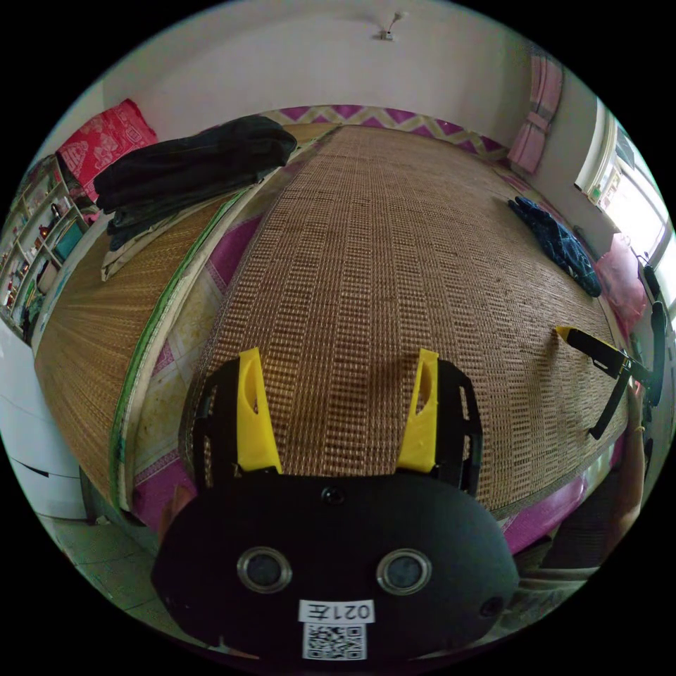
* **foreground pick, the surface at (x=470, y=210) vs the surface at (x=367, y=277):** The surface at (x=367, y=277)
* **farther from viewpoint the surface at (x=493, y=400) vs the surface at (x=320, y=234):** The surface at (x=320, y=234)
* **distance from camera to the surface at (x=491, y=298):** 245 millimetres
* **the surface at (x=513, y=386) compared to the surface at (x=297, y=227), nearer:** The surface at (x=513, y=386)
